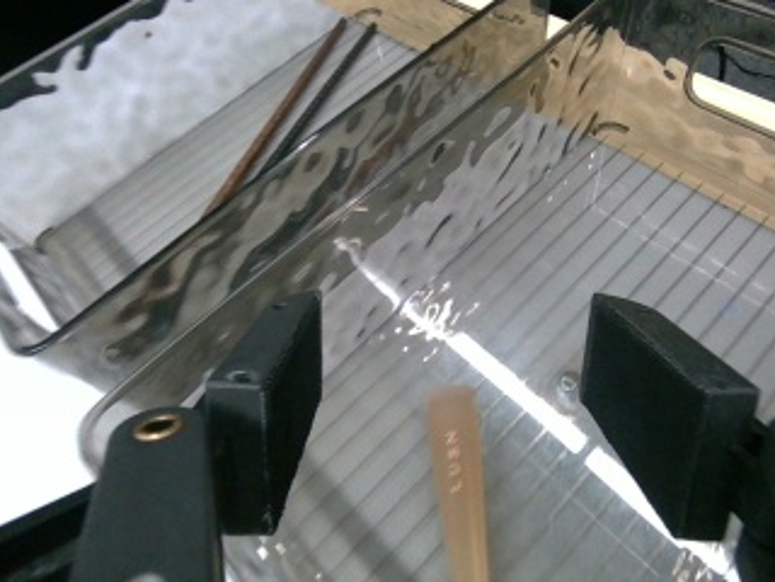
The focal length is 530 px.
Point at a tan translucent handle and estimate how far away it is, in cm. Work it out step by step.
Position in the image: (454, 423)
Edge pixels: (436, 488), (482, 482)
Size in the image = sqrt((482 - 436)^2 + (488 - 482)^2) = 46 px
True size ≈ 1.7 cm
Distance = focal length * true size / size in the image = 530 * 1.7 / 46 = 19.6 cm
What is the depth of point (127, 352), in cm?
18.3
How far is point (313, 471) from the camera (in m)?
0.203
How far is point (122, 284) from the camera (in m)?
0.167
